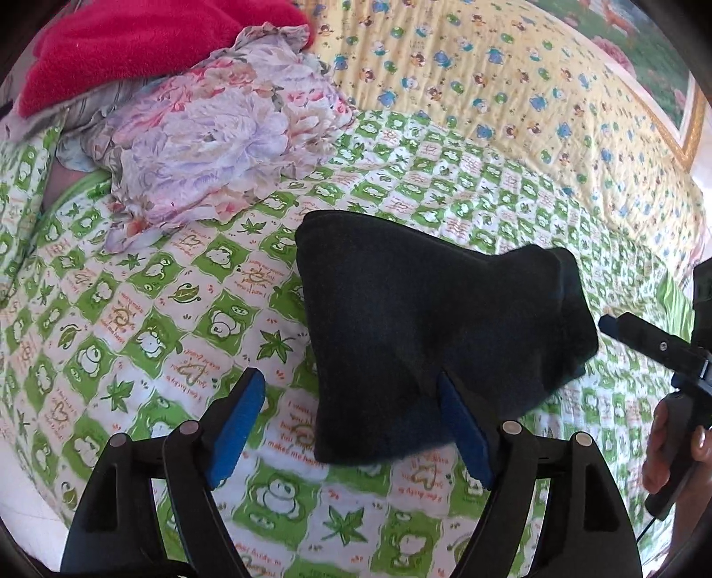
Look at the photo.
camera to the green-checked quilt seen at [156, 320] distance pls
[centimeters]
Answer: 16.1
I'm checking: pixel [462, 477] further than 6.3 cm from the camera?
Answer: yes
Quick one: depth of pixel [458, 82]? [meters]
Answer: 0.365
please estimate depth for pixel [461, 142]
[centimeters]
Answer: 44.0
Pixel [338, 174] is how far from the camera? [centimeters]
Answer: 34.4
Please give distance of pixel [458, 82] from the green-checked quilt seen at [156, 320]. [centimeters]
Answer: 58.0
